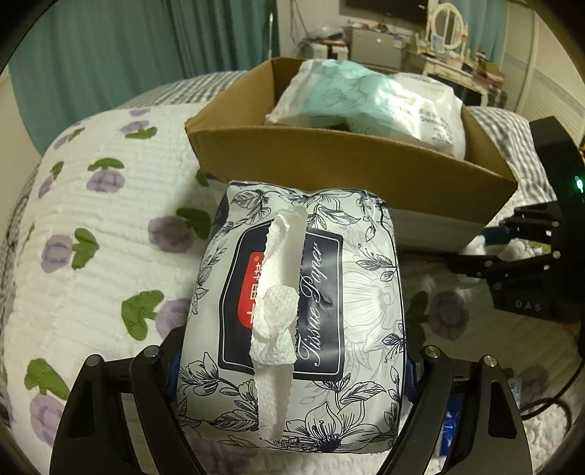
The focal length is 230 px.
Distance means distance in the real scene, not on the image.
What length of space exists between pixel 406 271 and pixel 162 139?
1.082 feet

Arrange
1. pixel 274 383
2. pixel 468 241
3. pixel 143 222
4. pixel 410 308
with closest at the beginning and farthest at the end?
pixel 274 383, pixel 468 241, pixel 410 308, pixel 143 222

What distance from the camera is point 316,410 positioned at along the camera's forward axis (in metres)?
0.06

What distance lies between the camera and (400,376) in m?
0.07

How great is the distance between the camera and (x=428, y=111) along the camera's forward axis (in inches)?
4.95

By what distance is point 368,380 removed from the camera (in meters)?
0.06

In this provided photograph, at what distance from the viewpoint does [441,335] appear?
0.14m

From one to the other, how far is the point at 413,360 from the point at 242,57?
7.433ft

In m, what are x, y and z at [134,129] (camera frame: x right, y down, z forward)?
(-0.227, -0.171, 0.239)

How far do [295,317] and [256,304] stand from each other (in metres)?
0.01

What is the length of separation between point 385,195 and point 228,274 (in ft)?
0.32

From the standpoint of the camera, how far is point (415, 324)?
6.10 inches

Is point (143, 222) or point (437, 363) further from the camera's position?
point (143, 222)

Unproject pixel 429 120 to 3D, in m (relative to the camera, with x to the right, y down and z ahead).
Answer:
(0.103, -0.093, 0.125)

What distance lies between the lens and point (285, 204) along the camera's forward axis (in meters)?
0.10

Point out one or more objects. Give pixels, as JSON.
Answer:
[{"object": "quilted bed", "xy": [91, 255]}]

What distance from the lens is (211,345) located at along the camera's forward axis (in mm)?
70

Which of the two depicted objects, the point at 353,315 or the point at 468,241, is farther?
the point at 468,241
